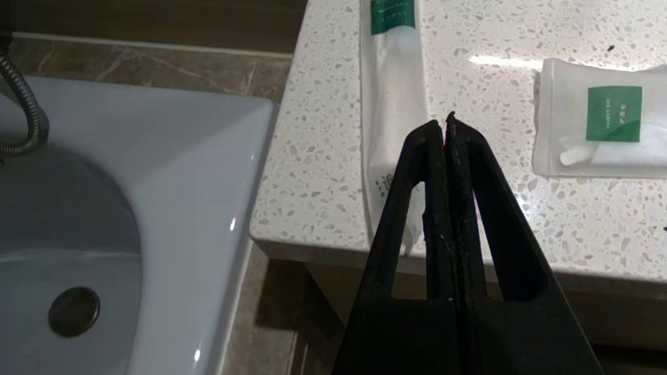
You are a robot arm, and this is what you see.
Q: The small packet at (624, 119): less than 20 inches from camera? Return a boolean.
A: true
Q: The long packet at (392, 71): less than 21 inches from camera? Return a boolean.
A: true
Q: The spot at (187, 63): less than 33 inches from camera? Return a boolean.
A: true
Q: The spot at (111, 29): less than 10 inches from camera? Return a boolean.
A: false
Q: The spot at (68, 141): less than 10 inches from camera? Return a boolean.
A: false
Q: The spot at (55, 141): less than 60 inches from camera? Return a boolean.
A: true
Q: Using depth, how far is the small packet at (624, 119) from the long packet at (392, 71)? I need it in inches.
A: around 4.9 inches
